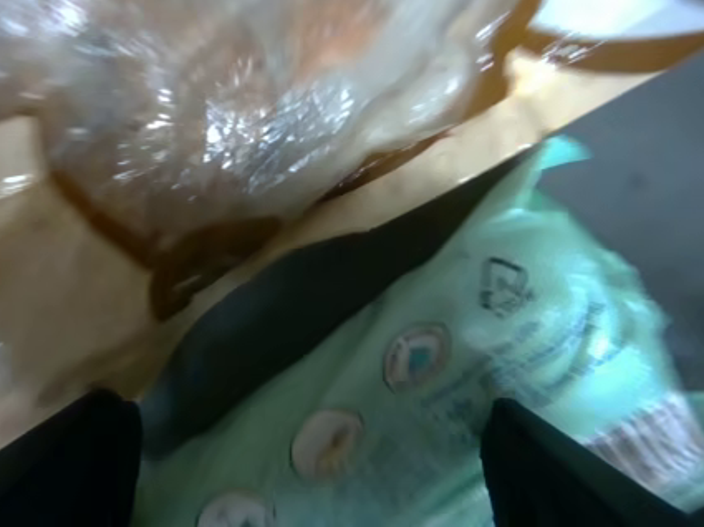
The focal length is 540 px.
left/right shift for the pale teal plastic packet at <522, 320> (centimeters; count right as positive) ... +3.6
